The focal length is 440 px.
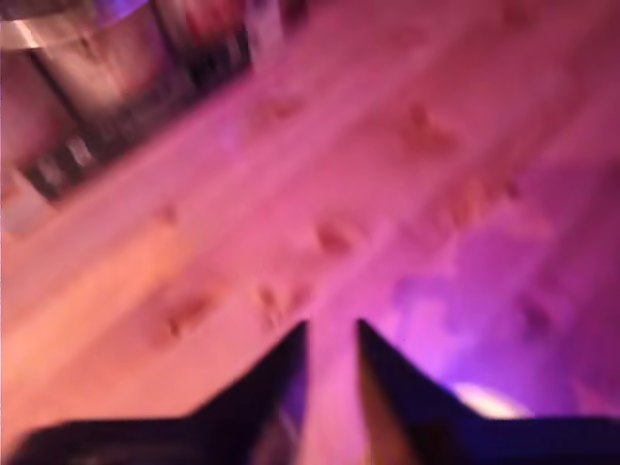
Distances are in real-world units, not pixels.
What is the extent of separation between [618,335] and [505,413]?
0.096 m

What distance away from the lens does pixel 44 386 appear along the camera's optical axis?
0.980ft

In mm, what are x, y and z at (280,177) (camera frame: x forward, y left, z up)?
(371, 24, 47)

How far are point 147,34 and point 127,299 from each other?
0.661 ft

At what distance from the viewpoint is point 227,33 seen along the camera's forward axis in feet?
1.265

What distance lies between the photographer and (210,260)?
1.108 feet

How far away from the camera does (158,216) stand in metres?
0.359

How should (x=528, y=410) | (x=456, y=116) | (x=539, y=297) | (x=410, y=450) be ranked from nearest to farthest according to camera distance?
1. (x=410, y=450)
2. (x=528, y=410)
3. (x=539, y=297)
4. (x=456, y=116)

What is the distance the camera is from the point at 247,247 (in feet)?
1.119

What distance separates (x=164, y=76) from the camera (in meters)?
0.367

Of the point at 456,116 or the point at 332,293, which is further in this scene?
the point at 456,116

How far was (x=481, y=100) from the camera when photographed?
0.399 m

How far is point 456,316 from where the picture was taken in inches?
12.03

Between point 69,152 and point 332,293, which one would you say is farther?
point 69,152

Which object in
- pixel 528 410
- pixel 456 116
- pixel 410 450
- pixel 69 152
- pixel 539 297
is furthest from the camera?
pixel 456 116

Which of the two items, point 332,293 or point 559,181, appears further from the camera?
point 559,181

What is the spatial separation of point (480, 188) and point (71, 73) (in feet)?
1.046

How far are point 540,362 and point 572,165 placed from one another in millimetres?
170

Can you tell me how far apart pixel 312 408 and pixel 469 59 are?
348 mm

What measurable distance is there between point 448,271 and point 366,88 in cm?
19.4

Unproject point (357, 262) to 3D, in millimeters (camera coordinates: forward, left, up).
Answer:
(330, -37, -22)

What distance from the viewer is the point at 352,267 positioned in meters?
0.328

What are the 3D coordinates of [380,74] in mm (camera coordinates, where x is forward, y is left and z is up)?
(423, -68, 152)
